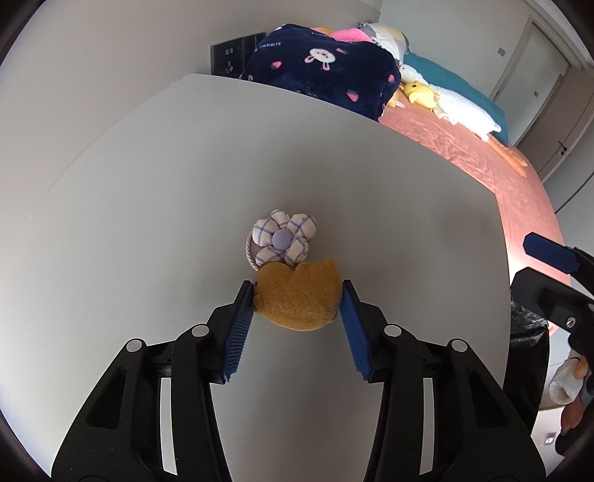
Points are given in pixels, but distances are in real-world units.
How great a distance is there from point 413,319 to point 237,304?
109 mm

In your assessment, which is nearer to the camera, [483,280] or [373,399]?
[373,399]

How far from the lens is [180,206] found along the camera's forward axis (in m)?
0.14

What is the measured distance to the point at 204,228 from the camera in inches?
5.41

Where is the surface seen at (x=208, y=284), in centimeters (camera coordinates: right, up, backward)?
(-5.1, -2.7, -12.1)

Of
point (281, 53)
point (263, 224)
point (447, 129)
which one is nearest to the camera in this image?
point (263, 224)

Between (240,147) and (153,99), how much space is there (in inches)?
6.97

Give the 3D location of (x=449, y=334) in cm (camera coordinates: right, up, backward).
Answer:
(10.7, -6.9, -12.5)

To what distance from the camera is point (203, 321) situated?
110 millimetres

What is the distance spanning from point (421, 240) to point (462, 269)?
0.158 ft

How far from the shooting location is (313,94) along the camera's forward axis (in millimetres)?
322

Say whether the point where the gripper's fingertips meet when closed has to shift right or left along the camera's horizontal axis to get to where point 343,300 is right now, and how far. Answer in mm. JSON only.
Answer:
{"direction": "right", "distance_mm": 23}

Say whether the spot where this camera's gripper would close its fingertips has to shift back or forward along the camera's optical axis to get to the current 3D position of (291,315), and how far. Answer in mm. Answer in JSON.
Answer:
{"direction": "back", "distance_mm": 27}

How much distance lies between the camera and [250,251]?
0.433 feet

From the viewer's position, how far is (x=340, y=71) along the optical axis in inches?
11.74

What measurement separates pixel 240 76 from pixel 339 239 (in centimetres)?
40.1

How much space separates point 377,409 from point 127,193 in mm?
230

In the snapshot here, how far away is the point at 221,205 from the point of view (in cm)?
14.8

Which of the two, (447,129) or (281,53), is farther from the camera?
(447,129)

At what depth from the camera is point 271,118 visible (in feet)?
0.69

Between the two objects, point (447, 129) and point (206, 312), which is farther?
point (447, 129)

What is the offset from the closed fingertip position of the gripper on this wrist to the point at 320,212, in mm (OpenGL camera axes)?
(16, 52, -27)

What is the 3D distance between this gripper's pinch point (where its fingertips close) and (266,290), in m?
0.03

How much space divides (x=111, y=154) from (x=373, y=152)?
10.33 inches

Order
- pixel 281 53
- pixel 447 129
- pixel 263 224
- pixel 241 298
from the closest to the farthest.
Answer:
pixel 241 298 → pixel 263 224 → pixel 281 53 → pixel 447 129

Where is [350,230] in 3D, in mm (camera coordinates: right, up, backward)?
(35, 4, -154)

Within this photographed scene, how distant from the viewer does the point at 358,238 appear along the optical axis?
0.497 ft
